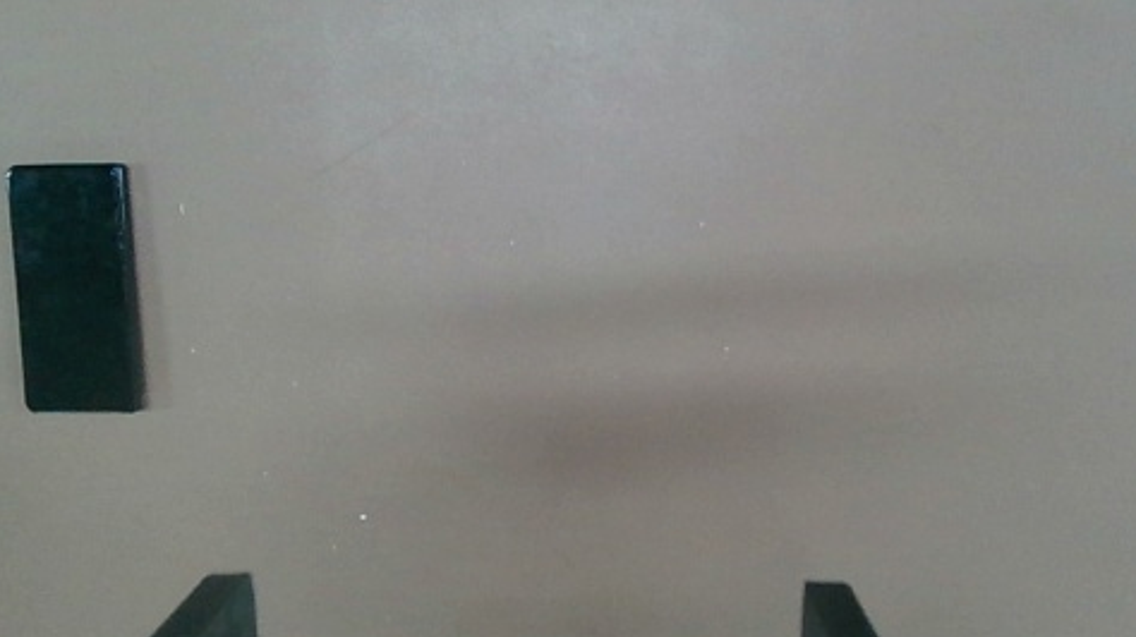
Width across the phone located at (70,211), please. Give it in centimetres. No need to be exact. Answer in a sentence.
The true width of the phone located at (70,211) is 8 cm.
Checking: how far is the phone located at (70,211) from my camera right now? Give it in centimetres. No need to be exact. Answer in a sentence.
From where the picture was taken, the phone located at (70,211) is about 57 cm away.
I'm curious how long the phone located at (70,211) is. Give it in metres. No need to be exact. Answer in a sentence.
Measured along its longest side, the phone located at (70,211) is about 0.16 m.
